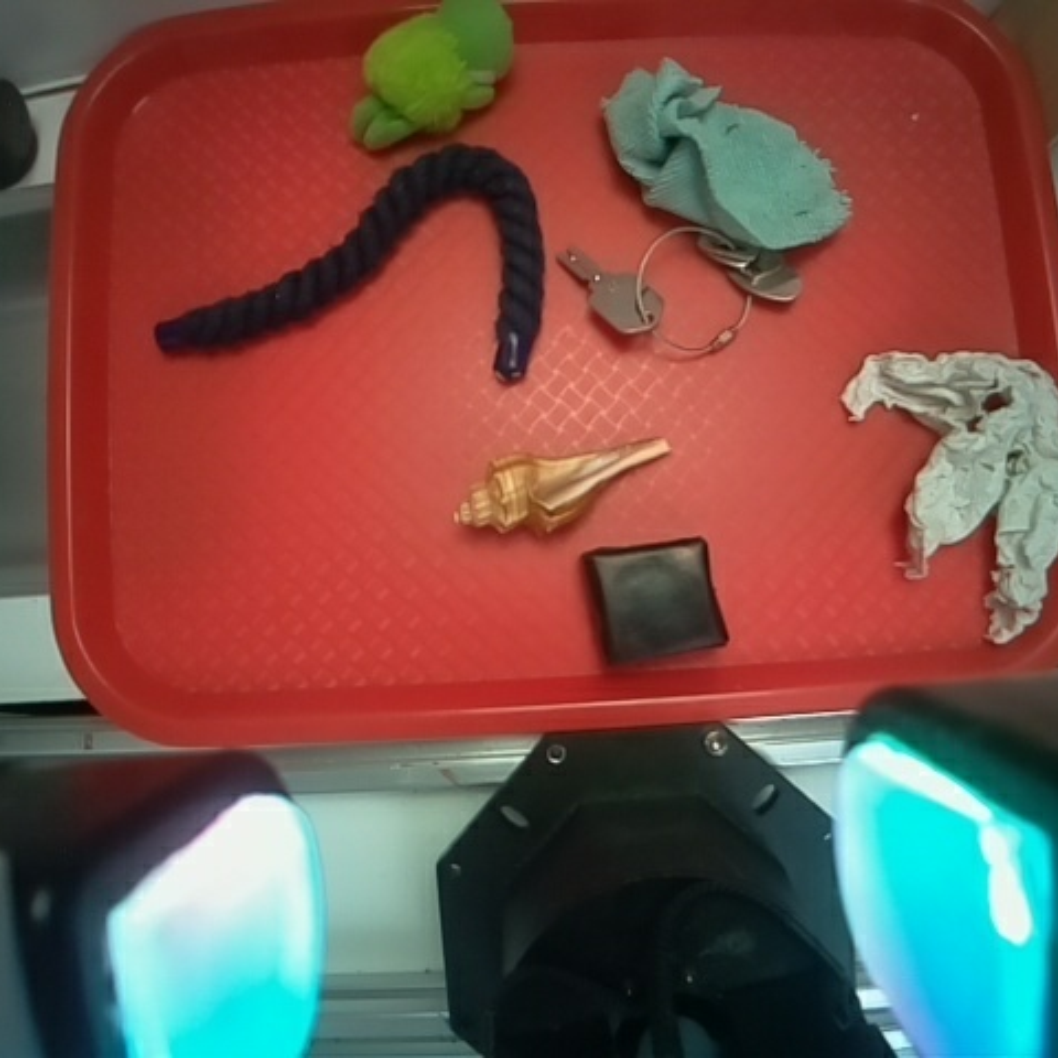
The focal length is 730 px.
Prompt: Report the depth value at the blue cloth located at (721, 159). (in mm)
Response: 296 mm

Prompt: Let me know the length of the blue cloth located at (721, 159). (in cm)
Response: 11.3 cm

